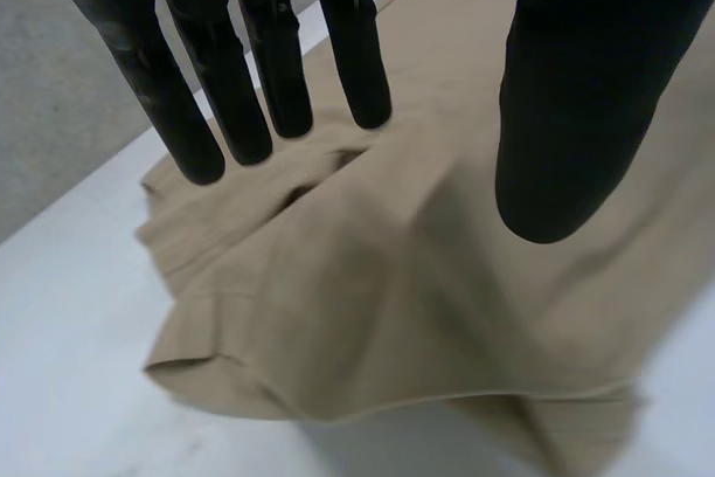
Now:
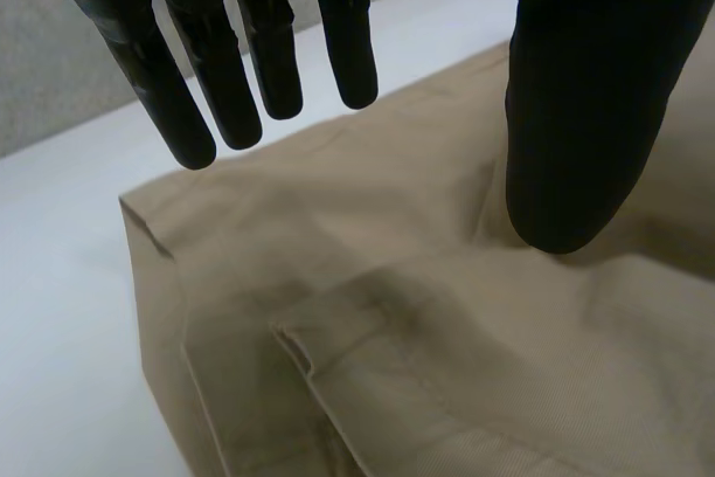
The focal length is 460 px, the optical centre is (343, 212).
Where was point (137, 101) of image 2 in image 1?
hidden
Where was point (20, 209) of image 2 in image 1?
[120, 197]
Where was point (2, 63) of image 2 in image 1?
[79, 96]
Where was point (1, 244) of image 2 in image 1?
[115, 221]
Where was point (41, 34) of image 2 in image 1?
[101, 66]
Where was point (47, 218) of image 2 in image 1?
[140, 196]
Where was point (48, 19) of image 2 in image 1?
[103, 52]
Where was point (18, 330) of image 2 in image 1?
[143, 260]
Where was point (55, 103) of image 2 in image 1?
[123, 119]
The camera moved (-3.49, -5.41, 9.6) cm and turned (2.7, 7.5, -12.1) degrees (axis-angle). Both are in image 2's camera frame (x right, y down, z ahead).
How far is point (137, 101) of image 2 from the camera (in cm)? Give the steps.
Same point in image 1: hidden, so can't triangulate
Depth by eye: about 61.4 cm
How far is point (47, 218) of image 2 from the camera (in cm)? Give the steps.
Same point in image 1: (140, 196)
Lens distortion: small
Without the rotation = (140, 196) rotated by (-2.7, -7.5, 12.1) degrees = (71, 166)
Disparity in y = 166 - 218 = -52 px
Pixels from centre = 166 - 212 = -46 px
Depth = (focal length * move down - pixels from centre * move ahead) / disparity = (460 * (-5.41) - (-46) * 9.6) / (-52) = (-2488.6 - (-441.6)) / (-52) = -2047 / (-52) = 39.4 cm
